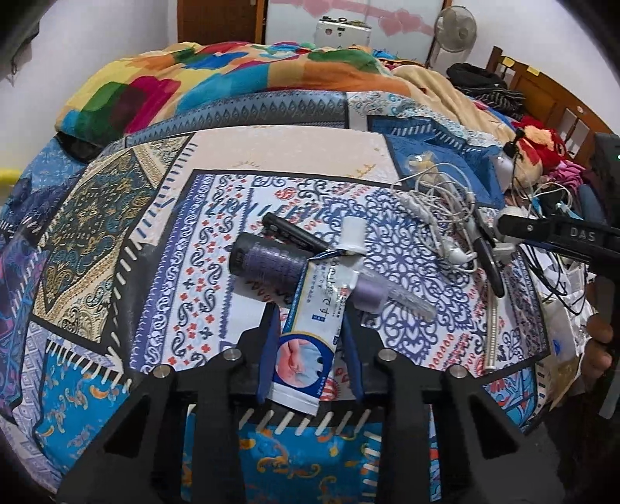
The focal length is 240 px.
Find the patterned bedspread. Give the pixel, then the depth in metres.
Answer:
(186, 279), 0.126 metres

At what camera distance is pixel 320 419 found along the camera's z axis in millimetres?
94

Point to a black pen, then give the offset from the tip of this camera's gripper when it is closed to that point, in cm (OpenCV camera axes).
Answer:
[295, 233], offset (-0.9, -4.5, 1.2)

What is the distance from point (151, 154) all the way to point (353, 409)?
283 mm

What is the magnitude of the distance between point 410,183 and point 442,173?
0.036 metres

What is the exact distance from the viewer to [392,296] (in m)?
0.132

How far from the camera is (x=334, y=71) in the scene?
0.288m

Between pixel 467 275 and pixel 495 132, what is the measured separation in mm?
472

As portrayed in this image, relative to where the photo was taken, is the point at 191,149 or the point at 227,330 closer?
the point at 227,330

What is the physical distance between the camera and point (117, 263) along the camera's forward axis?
124mm

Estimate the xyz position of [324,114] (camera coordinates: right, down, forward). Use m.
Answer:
(0.020, -0.188, 0.294)

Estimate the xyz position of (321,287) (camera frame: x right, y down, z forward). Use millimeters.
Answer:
(5, 17, 110)

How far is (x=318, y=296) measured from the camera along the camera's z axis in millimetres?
109

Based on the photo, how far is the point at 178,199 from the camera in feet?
0.526

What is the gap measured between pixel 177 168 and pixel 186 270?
11.0 cm

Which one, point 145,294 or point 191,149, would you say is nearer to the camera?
point 145,294

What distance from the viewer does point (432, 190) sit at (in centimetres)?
18.7

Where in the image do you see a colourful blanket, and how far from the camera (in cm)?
(233,78), 28.2 cm

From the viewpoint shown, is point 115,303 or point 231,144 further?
point 231,144

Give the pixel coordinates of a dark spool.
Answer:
(267,260)

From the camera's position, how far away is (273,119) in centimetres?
29.8
